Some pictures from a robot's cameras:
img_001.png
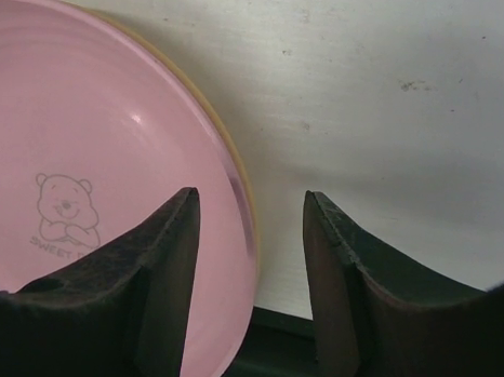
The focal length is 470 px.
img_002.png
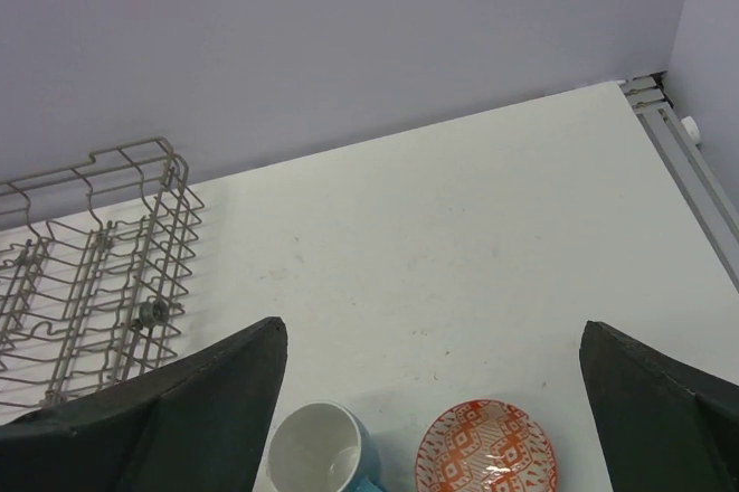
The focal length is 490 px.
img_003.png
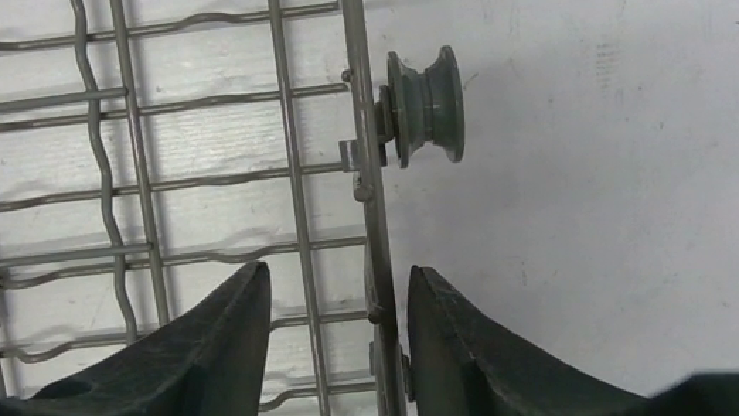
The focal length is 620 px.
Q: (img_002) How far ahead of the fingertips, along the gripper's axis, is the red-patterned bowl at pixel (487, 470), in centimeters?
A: 6.1 cm
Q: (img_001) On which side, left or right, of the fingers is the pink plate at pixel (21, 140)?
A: left
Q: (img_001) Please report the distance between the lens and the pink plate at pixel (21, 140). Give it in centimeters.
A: 21.0 cm
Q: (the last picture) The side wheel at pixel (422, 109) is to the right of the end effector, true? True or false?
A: true
